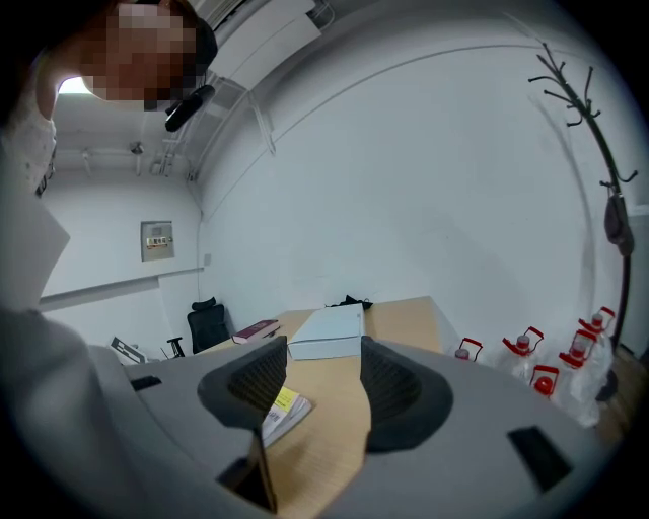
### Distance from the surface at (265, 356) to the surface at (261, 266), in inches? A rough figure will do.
Looks like 51 in.

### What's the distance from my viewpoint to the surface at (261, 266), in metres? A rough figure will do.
Close to 1.27 m.

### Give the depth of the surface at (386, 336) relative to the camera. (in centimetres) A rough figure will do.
It's 45 cm away.

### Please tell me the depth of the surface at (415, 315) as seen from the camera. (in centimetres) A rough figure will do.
51 cm, roughly.

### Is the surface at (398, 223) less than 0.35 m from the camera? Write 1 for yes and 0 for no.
0

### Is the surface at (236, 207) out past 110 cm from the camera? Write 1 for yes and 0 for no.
1

